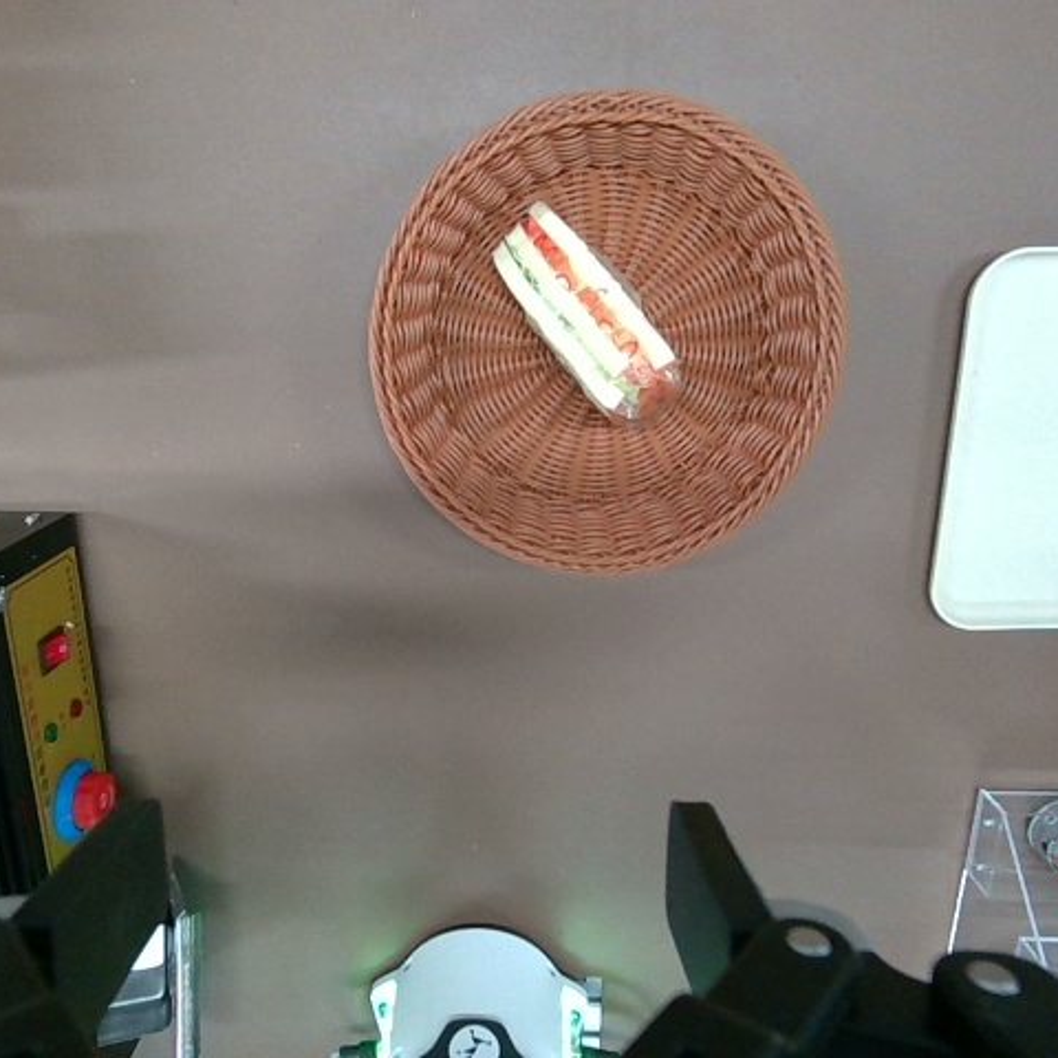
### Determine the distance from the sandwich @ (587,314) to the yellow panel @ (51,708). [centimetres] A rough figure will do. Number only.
45

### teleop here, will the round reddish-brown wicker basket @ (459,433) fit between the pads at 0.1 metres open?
No.

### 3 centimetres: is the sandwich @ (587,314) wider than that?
Yes.

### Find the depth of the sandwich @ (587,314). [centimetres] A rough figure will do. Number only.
48

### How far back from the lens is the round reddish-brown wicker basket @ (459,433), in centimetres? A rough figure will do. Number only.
59

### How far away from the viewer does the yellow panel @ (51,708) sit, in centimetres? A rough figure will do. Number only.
59

